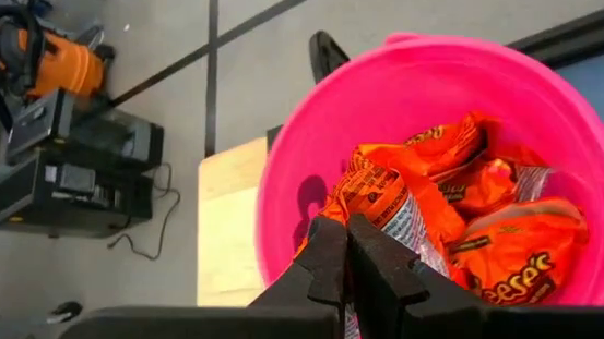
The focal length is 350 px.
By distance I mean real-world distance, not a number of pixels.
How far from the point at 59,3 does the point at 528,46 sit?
4280 millimetres

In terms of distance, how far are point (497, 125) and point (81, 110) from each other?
186.3 cm

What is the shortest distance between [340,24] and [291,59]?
0.829 feet

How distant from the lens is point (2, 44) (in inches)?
79.41

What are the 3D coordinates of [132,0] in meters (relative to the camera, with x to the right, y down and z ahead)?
(-1.212, -1.213, 2.561)

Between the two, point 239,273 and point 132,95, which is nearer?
point 239,273

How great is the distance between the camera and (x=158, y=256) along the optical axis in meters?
1.70

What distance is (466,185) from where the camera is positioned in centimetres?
17.0

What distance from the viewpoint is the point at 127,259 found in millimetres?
1834

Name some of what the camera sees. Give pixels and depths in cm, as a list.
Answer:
- orange wrappers (471,232): 15.1 cm

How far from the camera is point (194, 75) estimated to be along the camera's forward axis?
1913mm

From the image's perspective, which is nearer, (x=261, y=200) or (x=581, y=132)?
(x=581, y=132)

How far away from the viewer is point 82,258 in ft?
6.83

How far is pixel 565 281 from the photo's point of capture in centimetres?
13.1

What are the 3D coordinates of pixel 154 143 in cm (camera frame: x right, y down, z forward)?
(-79.0, -14.0, 191.3)

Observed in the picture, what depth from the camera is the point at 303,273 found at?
2.71 inches

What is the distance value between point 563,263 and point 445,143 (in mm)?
73
